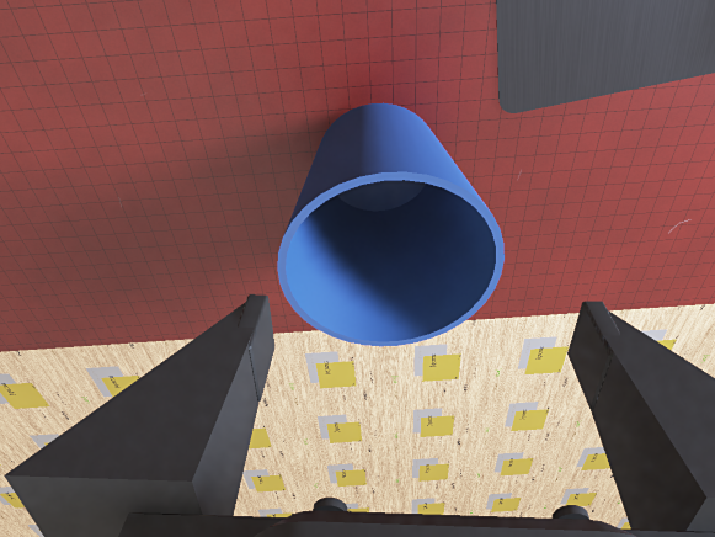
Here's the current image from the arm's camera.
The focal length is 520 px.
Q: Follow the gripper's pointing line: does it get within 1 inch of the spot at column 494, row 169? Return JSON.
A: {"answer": false}
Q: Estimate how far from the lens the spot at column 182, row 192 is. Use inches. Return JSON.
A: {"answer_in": 10.4}
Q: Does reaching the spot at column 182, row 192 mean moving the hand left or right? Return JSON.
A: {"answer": "left"}
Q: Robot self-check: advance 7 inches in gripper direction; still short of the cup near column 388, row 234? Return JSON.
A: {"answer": false}
